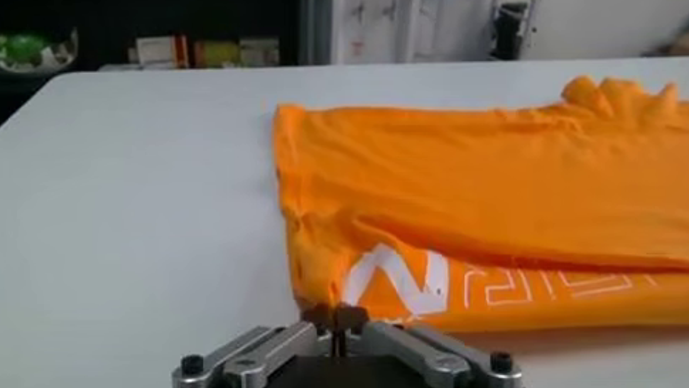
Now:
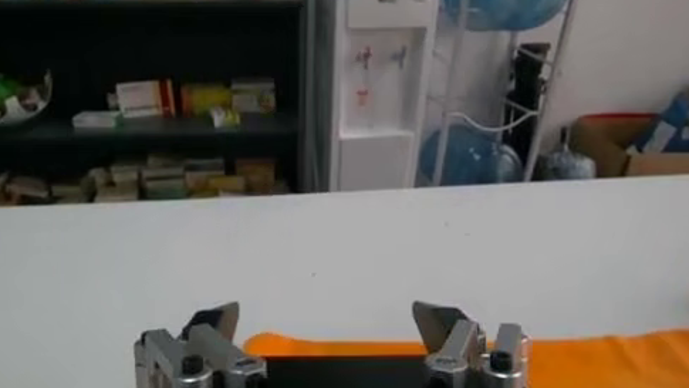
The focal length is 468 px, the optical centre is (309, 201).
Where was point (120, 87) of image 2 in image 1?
[140, 41]
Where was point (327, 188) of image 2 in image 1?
hidden
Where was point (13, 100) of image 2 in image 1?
[47, 50]
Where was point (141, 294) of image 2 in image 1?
[209, 106]
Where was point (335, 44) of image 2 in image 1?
out of view
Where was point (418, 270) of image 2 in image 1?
[388, 97]
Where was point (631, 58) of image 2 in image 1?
[604, 19]
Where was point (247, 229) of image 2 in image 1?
[273, 82]
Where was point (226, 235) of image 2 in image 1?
[259, 84]
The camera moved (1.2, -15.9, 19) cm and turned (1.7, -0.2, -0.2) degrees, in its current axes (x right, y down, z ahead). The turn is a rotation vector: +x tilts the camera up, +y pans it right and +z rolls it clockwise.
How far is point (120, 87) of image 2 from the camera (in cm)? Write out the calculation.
In image 1: (140, 41)
Lens distortion: small
Corrected for the turn = (140, 41) rotated by (-1.7, 0.2, 0.2) degrees = (144, 56)
Shift in y = 56 - 87 = -31 px
Pixels from centre = 56 - 201 = -145 px
Depth = (focal length * move down - pixels from centre * move ahead) / shift = (468 * (-15.9) - (-145) * 19) / (-31) = (-7441.2 - (-2755)) / (-31) = -4686.2 / (-31) = 151.2 cm
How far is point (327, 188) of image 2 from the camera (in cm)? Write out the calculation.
In image 1: hidden, so can't triangulate
Depth by eye ≈ 156.5 cm
